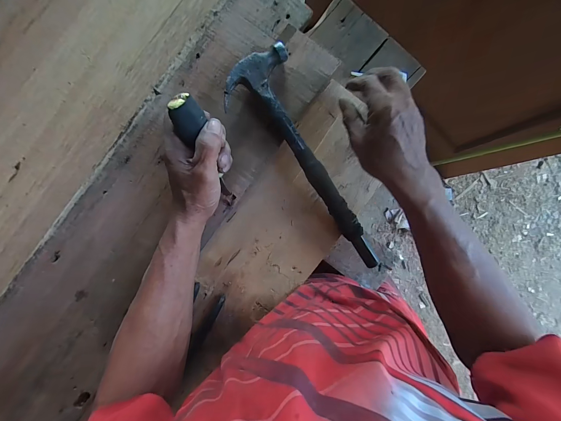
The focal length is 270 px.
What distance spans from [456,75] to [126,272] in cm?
144.6

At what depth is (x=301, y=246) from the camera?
41.1cm

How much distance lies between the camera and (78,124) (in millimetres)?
416

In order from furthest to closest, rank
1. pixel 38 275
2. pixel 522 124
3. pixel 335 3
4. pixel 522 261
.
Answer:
pixel 522 261
pixel 522 124
pixel 335 3
pixel 38 275

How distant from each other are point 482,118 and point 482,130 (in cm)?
5.4

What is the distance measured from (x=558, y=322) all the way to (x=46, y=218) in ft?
6.507

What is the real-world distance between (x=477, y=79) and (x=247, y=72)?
1.191 metres

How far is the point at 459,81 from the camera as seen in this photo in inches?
46.42

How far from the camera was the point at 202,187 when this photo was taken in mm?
305

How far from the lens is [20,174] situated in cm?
41.5

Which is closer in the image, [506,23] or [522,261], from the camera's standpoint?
[506,23]

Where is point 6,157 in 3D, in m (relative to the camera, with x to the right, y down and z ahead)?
(-0.426, -0.082, 0.416)

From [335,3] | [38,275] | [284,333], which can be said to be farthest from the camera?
[335,3]

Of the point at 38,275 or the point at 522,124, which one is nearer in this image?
the point at 38,275

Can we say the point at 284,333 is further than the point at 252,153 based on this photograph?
No

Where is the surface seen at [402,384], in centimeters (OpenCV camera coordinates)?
(9.3, 13.2, 20.5)

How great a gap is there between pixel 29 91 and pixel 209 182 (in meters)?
0.358

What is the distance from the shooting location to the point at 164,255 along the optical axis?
319mm

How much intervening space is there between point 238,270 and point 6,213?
371mm

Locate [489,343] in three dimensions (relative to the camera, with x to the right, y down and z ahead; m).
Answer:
(0.209, 0.133, 0.268)

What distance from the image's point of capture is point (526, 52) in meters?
0.930

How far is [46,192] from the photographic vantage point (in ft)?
1.368

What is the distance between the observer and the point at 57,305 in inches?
15.22
